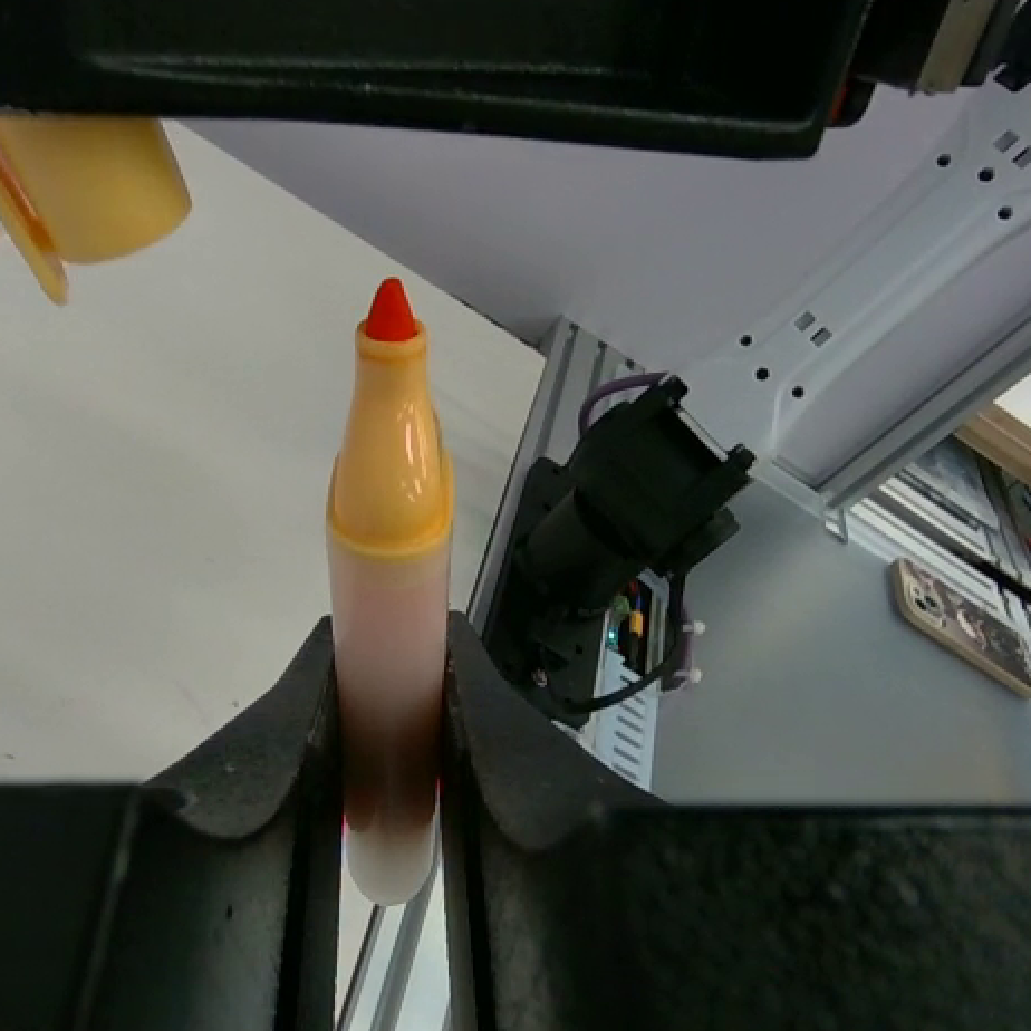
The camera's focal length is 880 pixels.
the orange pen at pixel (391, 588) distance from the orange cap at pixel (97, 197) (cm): 4.9
